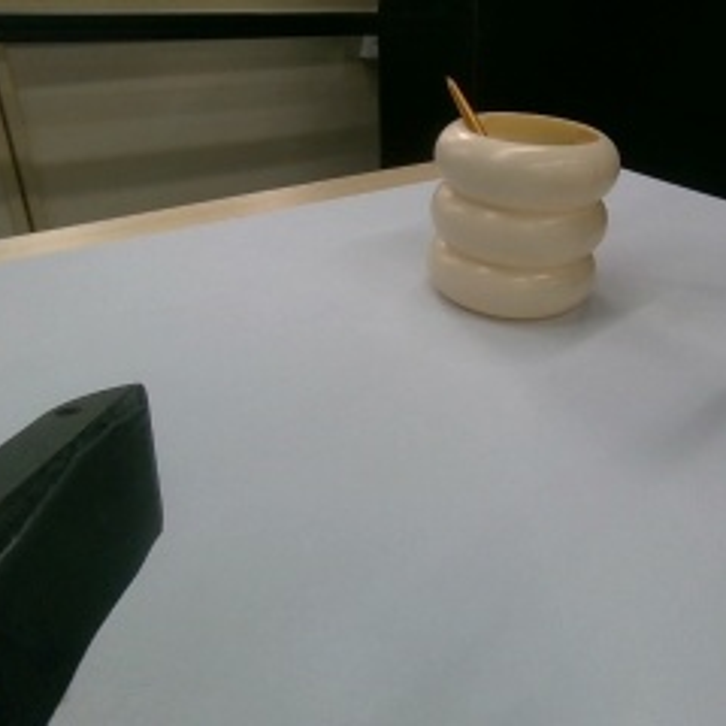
To grasp the cream ribbed holder at column 527, row 173, what opening width is needed (centimetres)?
Answer: 9.4 cm
I want to know how far the cream ribbed holder at column 527, row 173 is from the camera. In centimetres, please.
Answer: 32.7 cm
